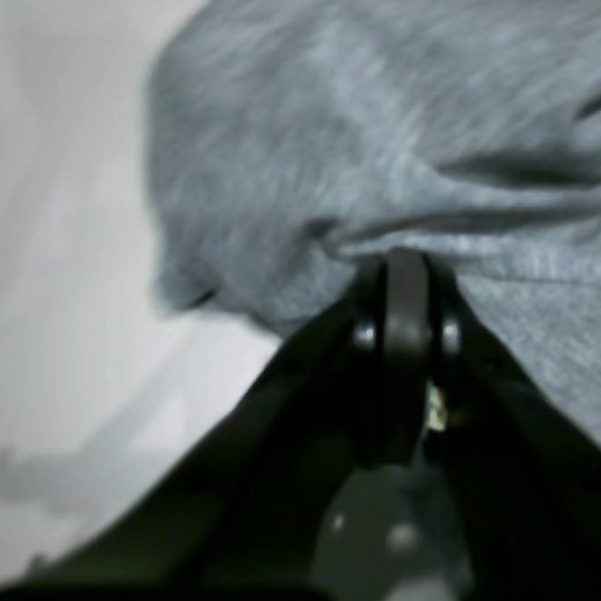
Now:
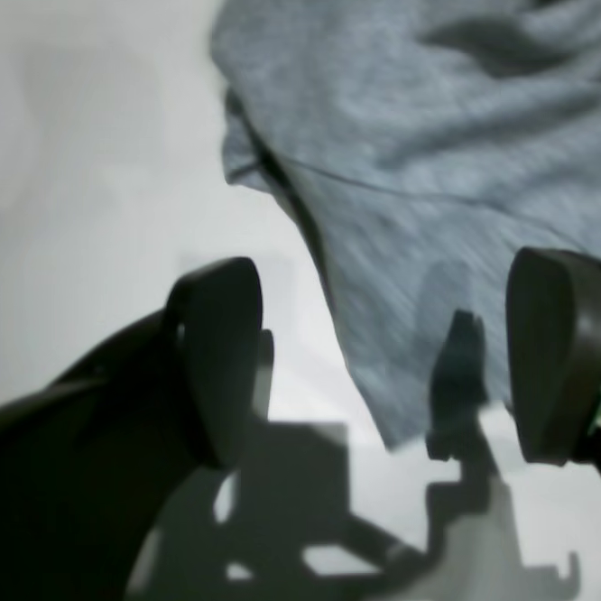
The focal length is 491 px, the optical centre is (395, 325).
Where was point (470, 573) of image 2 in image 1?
out of view
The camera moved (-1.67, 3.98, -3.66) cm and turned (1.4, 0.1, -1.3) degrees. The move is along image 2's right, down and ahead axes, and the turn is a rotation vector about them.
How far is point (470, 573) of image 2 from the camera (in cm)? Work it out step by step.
Match in image 1: out of view, so can't triangulate
Depth ~ 16.3 cm
